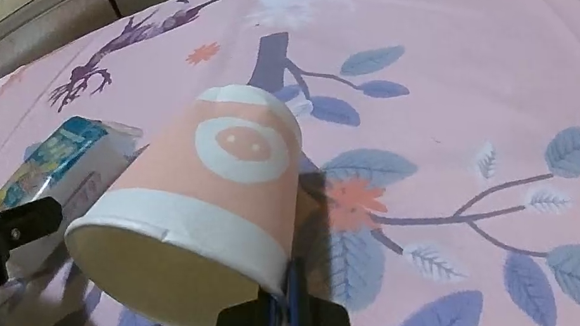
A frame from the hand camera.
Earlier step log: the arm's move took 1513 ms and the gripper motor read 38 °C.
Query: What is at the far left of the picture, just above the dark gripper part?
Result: It is a small white packet or box with a blue-green printed end.
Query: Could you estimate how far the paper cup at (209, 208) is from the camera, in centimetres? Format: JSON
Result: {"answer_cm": 10.8}
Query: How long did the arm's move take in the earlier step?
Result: The arm's move took 1513 ms.
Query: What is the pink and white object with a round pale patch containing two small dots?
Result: A paper cup
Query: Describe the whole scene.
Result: A pink and white paper cup is tilted with its open end toward the camera, on a pink cloth printed with blue leaves, branches and orange flowers. A small white and blue-green packet lies to its left. Dark gripper parts show at the left and bottom edges.
